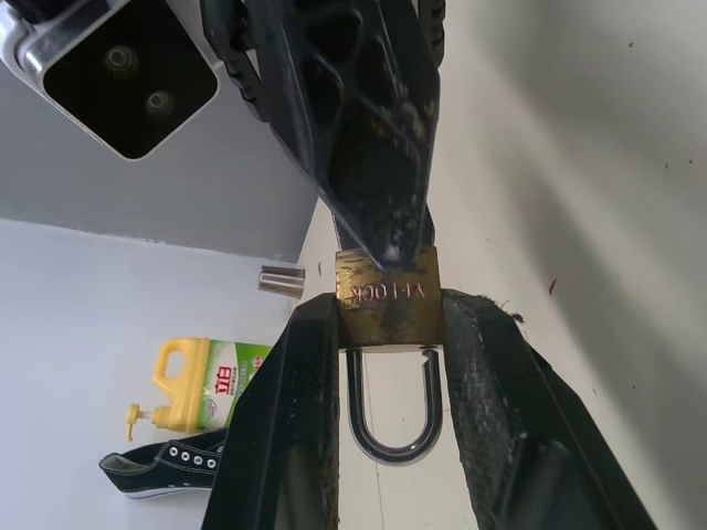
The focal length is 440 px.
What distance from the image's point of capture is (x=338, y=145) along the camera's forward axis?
0.068m

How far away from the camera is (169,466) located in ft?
1.804

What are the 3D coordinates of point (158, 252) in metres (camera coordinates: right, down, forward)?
(-0.371, -0.028, 0.827)

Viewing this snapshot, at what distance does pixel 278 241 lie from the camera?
85.9 cm

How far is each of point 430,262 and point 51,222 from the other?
0.912 metres

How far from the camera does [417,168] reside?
0.234ft

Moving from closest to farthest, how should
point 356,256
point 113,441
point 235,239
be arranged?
point 356,256, point 113,441, point 235,239

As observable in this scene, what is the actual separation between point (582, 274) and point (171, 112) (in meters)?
0.147

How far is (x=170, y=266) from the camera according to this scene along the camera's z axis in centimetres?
81.9

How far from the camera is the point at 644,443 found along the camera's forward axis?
11.9cm

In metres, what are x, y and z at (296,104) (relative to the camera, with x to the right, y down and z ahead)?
(-0.009, -0.025, 0.067)

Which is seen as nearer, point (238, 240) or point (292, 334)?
point (292, 334)

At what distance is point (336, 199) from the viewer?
0.247ft

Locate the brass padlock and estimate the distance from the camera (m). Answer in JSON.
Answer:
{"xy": [387, 301], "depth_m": 0.092}

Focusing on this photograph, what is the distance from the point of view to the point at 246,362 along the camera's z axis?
65.0 centimetres

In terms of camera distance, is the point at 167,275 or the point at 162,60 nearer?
the point at 162,60

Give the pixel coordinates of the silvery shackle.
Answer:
(394, 412)

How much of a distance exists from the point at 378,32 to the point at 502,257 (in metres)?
0.161

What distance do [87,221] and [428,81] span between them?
88.8 cm
